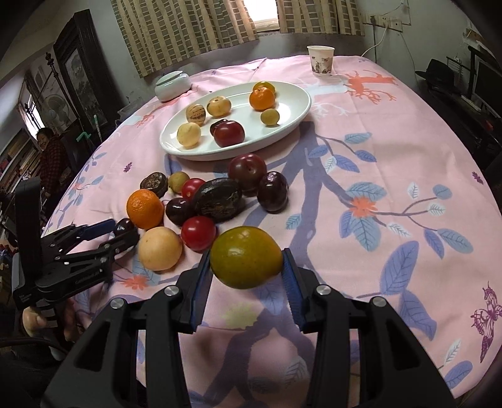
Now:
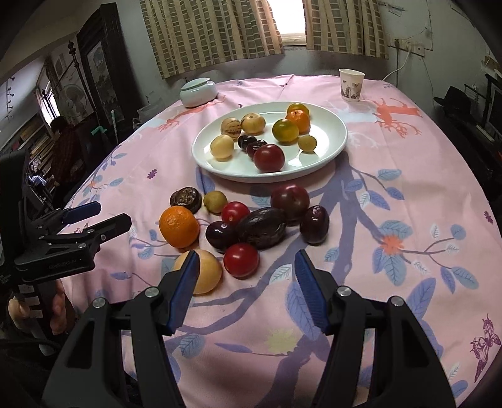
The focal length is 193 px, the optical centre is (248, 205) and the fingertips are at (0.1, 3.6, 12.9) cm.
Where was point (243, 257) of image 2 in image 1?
[198, 229]
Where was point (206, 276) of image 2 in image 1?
[166, 251]
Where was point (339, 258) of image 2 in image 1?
[301, 225]
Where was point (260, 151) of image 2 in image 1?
[219, 128]
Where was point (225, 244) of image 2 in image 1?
[183, 219]
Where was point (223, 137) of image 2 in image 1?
[189, 123]
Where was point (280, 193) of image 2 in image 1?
[235, 164]
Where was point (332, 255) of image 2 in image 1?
[294, 222]
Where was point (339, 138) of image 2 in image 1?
[300, 107]
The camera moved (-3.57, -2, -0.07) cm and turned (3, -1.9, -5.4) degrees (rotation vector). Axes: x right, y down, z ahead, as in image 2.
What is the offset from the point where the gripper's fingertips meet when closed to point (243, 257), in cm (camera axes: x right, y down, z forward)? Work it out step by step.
In image 1: (198, 229)
Lens distortion: small
Without the rotation = (198, 229) rotated by (-3, 1.9, 5.4) degrees = (202, 235)
Shift in x = 202 - 243 = -41 px
Pixels from centre = 202 - 248 = -46 px
Depth = (focal length * move right - pixels from centre * move ahead) / shift = (193 * (-3.57) - (-46) * (-0.07)) / (-41) = (-689.01 - 3.22) / (-41) = -692.23 / (-41) = 16.9 cm
Right of the camera: about -0.5 cm
Down from the camera: about 4.7 cm
Offset = (right, down, depth) - fingertips = (-0.5, 4.7, 16.9) - (0.1, 3.6, 12.9) = (-0.6, 1.1, 4.0) cm
Between the fingers? no
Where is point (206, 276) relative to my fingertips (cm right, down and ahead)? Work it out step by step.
In image 1: (166, 251)
Lens distortion: too large to triangulate
Depth: about 15.6 cm
Right of the camera: about -3.6 cm
Down from the camera: about 6.1 cm
Offset = (right, down, depth) - fingertips = (-3.6, 6.1, 15.6) - (0.1, 3.6, 12.9) = (-3.7, 2.5, 2.7) cm
Between the fingers? no
